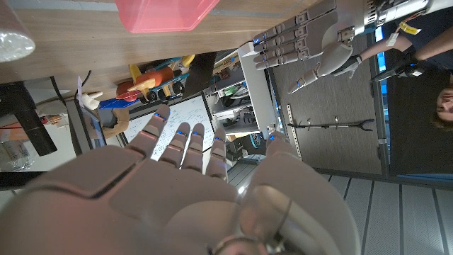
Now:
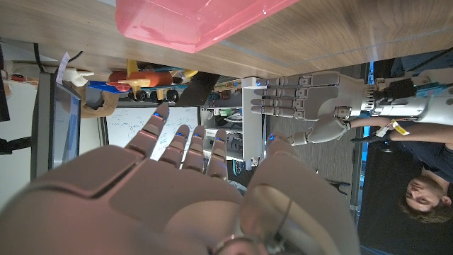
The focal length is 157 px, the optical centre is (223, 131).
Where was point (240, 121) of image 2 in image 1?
[247, 94]
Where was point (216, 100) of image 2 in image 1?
[218, 82]
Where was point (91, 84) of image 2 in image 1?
[102, 105]
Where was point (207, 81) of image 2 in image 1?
[205, 64]
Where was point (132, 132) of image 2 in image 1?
hidden
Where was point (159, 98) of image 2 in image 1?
[167, 94]
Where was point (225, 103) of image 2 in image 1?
[227, 82]
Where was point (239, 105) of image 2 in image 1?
[241, 79]
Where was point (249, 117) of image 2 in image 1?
[254, 88]
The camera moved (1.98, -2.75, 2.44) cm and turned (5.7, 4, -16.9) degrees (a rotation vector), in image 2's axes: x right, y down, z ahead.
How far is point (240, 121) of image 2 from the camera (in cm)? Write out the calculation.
Match in image 1: (247, 94)
Lens distortion: small
With the camera's turn undone = (247, 94) rotated by (-5.7, -4, 16.9) degrees = (243, 117)
Shift in y = 117 - 121 = -4 px, too small to triangulate
Estimated depth: about 192.1 cm
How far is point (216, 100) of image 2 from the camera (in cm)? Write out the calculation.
Match in image 1: (218, 82)
Lens distortion: small
With the camera's turn undone = (218, 82) rotated by (-5.7, -4, 16.9) degrees = (219, 97)
Shift in x = 219 - 216 = 3 px, too small to triangulate
Estimated depth: about 216.3 cm
